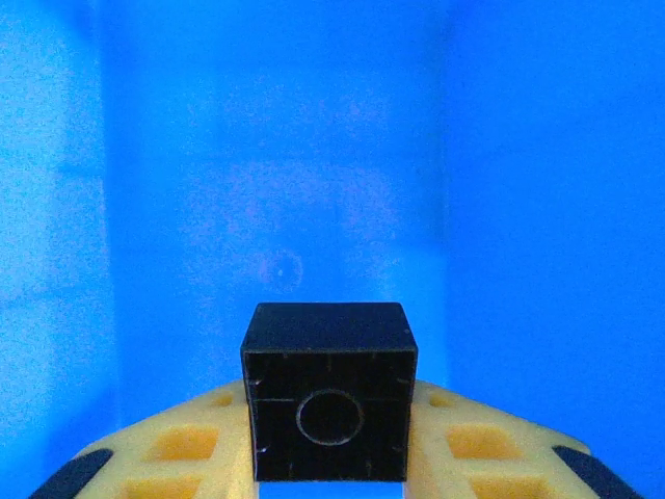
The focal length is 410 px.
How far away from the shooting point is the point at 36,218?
0.11 m

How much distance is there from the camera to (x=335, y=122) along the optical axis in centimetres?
15.2

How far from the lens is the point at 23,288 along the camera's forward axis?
10.8 cm

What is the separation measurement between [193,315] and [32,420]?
0.06 meters

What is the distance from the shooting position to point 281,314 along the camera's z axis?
0.09 metres

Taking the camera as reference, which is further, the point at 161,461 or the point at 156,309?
the point at 156,309

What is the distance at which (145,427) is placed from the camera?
6.9cm

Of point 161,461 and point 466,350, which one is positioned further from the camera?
point 466,350

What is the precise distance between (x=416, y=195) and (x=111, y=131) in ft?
0.38

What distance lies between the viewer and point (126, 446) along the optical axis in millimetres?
64

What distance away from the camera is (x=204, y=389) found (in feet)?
0.51

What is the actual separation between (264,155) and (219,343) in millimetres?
72

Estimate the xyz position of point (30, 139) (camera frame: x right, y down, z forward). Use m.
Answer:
(-0.082, -0.031, 0.112)

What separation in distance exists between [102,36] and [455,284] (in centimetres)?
15.4

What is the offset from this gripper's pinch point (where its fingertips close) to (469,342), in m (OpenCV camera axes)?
(0.048, -0.004, 0.047)

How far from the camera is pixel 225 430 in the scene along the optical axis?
69 mm

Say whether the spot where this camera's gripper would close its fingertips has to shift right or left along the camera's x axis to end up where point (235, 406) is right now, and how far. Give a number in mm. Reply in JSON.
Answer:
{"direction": "left", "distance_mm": 18}

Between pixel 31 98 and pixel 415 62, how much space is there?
0.13m

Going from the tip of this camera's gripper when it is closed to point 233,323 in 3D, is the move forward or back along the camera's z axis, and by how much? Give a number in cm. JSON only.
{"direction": "forward", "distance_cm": 6.1}

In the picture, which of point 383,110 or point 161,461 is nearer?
point 161,461

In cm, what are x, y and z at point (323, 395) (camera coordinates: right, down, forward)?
(-0.1, 2.9, 8.2)

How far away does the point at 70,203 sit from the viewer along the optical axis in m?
0.13

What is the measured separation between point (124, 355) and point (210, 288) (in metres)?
0.04

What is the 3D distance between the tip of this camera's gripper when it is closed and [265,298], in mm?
68

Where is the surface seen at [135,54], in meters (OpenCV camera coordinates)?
(-0.069, -0.070, 0.145)
